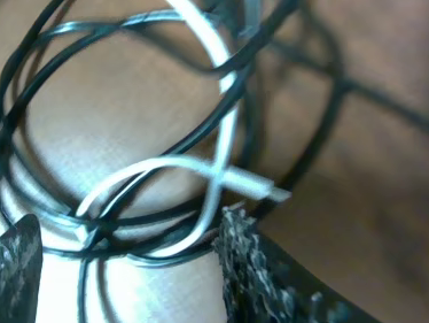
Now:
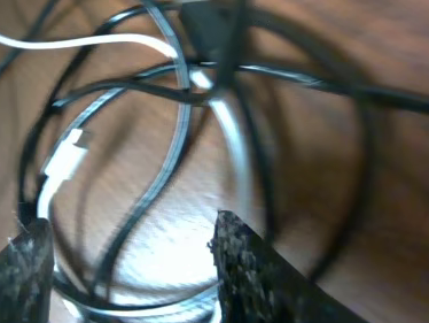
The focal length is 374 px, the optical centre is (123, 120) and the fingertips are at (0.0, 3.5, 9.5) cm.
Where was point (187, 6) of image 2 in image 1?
out of view
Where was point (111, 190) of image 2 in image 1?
[85, 110]
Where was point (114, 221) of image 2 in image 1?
[81, 136]
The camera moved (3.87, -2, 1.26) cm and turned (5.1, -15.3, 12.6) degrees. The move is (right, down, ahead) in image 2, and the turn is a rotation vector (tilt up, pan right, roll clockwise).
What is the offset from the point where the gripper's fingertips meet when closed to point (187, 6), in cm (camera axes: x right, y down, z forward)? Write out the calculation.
In image 1: out of view, so can't triangulate
Estimated depth: about 14.3 cm
Right of the camera = (x - centre x) * depth / focal length = (187 - 123) * 14.3 / 374 = 2.4 cm
Down from the camera = (y - centre y) * depth / focal length = (6 - 120) * 14.3 / 374 = -4.4 cm
Offset = (right, down, depth) - fingertips = (2.4, -4.4, 14.3) - (0.0, 3.5, 9.5) = (2.4, -7.9, 4.8) cm
Would closing now pinch that exact spot? no
